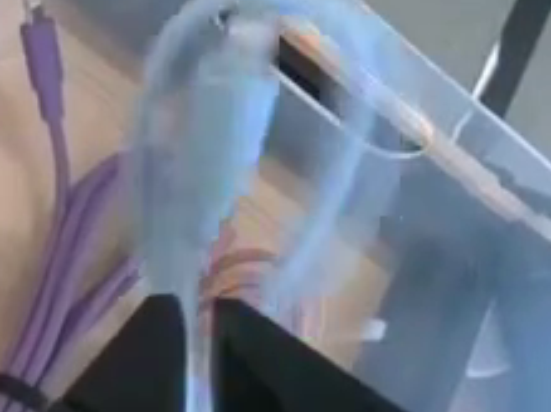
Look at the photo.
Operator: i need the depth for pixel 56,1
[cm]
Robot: Pixel 56,1 sits about 19.8 centimetres away.
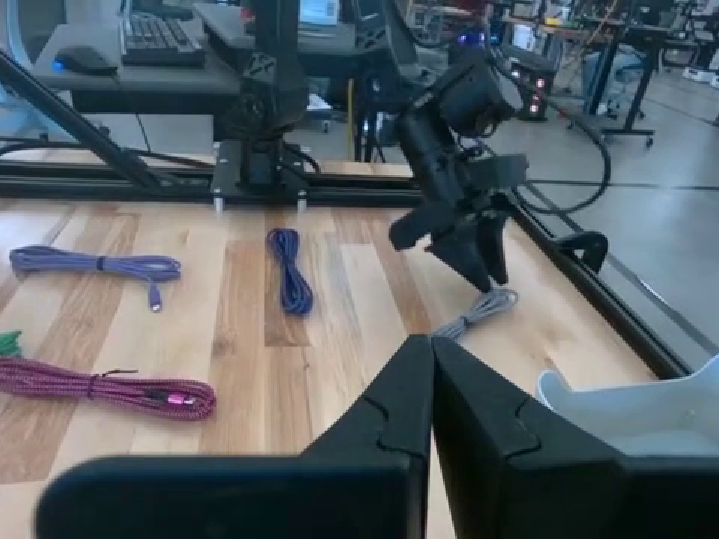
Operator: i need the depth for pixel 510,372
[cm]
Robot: Pixel 510,372 sits about 41.1 centimetres away.
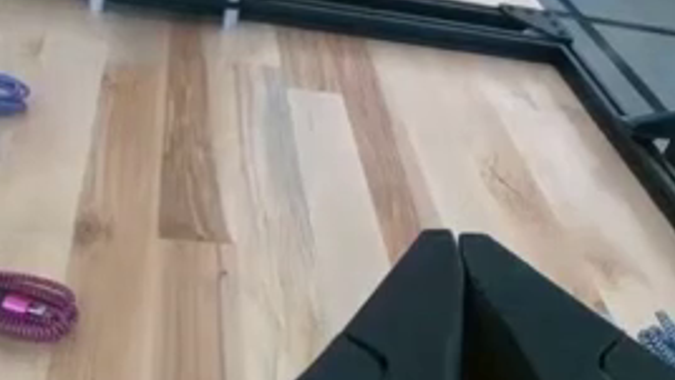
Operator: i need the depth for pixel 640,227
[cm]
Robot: Pixel 640,227 sits about 54.6 centimetres away.
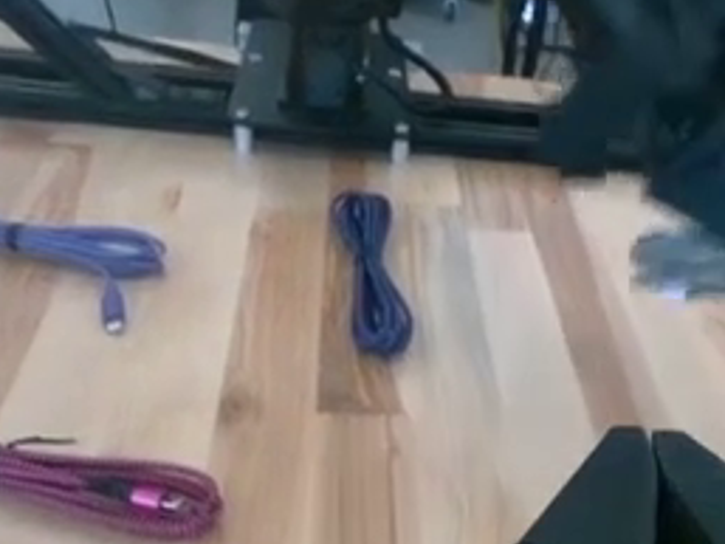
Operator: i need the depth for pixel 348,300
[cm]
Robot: Pixel 348,300 sits about 49.4 centimetres away.
